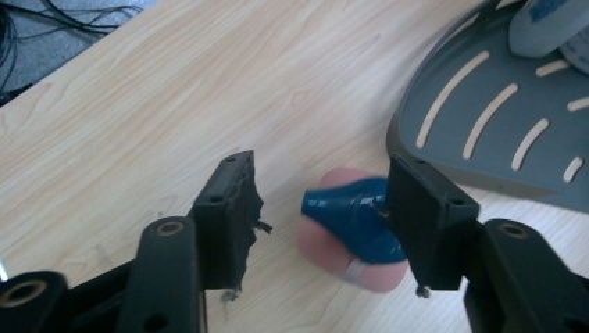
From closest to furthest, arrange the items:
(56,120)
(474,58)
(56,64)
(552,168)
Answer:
(552,168)
(474,58)
(56,120)
(56,64)

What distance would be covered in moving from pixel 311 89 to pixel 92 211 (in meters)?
0.234

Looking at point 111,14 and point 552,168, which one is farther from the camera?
point 111,14

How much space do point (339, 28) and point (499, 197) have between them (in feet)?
0.701

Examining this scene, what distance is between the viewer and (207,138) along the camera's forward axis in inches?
11.18

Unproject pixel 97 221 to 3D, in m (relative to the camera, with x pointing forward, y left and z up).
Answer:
(0.273, 0.179, -0.051)

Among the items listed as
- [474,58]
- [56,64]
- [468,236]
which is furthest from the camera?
[56,64]

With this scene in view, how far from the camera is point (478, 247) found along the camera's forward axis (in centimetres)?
7.3

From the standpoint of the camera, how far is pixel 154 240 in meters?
0.067

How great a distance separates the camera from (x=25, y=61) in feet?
3.571

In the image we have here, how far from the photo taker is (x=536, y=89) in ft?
0.883

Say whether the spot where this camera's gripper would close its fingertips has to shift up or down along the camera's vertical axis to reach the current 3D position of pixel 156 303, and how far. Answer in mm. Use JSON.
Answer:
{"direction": "down", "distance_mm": 17}

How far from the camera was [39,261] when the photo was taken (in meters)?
0.268

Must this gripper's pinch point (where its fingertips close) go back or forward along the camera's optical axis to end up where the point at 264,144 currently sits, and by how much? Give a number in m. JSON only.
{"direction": "forward", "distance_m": 0.165}

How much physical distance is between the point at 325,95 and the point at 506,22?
18.6 cm

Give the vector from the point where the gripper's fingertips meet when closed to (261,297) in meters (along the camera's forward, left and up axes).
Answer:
(0.135, 0.036, -0.102)

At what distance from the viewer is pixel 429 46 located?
0.288 meters

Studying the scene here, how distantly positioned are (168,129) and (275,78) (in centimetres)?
11.5

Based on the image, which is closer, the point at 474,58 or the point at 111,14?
the point at 474,58

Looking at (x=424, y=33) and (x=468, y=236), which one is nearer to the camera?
(x=468, y=236)

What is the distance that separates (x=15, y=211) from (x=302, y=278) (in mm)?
275

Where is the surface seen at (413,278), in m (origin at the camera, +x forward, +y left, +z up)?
(0.241, -0.097, -0.091)

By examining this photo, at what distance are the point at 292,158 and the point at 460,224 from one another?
0.203 m

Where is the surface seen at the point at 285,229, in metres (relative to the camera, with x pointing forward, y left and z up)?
(0.259, 0.007, -0.055)

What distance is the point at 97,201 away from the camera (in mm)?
277

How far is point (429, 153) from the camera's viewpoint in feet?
0.860

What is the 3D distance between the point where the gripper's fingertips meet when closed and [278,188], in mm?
157
